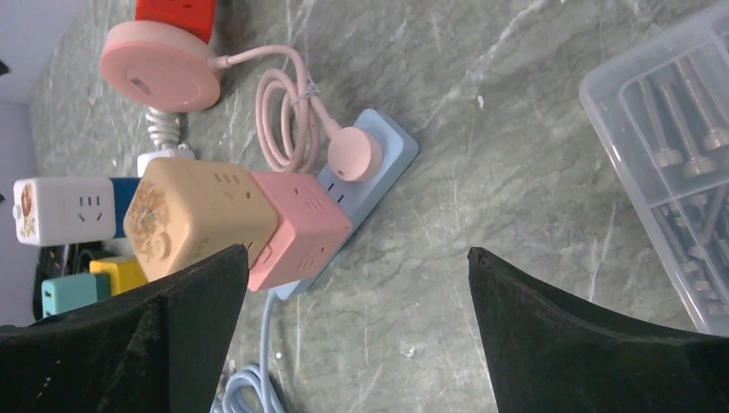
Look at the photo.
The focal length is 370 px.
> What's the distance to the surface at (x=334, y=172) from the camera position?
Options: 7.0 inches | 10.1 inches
10.1 inches
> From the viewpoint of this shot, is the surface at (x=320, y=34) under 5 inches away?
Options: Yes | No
No
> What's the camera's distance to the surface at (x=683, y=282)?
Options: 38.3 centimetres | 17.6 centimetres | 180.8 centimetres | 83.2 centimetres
17.6 centimetres
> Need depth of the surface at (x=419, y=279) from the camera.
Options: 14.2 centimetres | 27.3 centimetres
27.3 centimetres
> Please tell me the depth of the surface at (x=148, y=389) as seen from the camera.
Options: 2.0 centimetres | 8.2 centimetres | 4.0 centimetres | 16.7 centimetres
8.2 centimetres
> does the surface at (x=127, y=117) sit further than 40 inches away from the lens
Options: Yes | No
No
